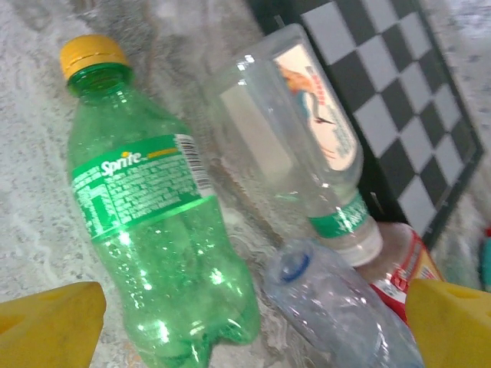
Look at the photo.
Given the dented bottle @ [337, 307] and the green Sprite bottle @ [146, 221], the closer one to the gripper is the green Sprite bottle.
